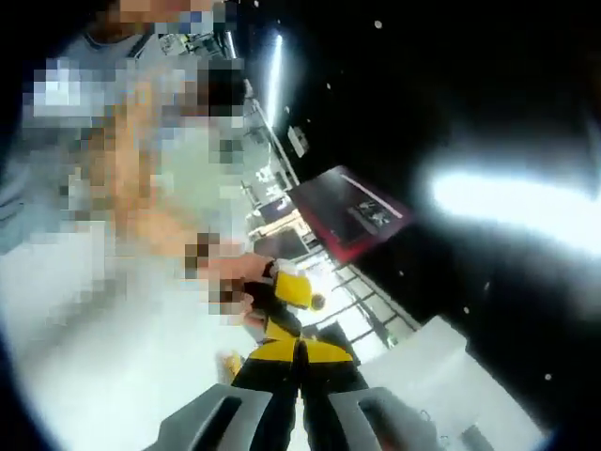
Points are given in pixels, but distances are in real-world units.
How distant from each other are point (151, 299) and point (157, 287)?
0.134ft

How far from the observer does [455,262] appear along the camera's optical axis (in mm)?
1777

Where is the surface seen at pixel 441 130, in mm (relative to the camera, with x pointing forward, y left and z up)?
(1207, -1253, 1013)

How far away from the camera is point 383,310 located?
3.583 metres

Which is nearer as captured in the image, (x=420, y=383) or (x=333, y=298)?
(x=420, y=383)

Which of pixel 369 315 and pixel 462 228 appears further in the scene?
pixel 369 315

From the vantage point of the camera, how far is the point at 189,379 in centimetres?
29.7

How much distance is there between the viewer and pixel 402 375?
5.797 feet

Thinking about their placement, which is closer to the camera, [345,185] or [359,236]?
[359,236]

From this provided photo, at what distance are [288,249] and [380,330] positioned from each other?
325.0 centimetres

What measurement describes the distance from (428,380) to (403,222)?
2.259 metres

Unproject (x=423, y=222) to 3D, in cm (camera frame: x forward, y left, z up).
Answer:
(204.7, -148.0, 25.8)

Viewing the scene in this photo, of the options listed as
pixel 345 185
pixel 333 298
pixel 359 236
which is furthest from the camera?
pixel 333 298

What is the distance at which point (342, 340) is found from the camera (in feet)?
10.455

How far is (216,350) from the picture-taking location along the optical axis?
46.1cm

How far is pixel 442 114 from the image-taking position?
108.8cm

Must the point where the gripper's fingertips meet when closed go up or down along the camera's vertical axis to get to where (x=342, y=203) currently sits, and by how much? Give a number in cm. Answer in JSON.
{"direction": "up", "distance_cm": 21.7}

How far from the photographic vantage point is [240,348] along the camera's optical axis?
1.979 ft

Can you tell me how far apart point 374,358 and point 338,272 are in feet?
10.378

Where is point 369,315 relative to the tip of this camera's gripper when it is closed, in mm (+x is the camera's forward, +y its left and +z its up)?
(3511, -1364, -1391)

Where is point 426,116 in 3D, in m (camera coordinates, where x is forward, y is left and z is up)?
(1.257, -1.154, 1.175)

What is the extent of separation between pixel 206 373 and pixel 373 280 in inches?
173.74

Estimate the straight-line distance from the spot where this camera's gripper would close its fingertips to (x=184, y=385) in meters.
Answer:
0.371

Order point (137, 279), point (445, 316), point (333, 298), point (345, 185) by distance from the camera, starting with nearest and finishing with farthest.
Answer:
1. point (137, 279)
2. point (345, 185)
3. point (445, 316)
4. point (333, 298)

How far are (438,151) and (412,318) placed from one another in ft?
9.581

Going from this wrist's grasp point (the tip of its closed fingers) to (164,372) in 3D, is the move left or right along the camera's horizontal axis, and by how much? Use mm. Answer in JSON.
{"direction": "left", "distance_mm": 270}

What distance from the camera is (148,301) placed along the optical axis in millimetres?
312
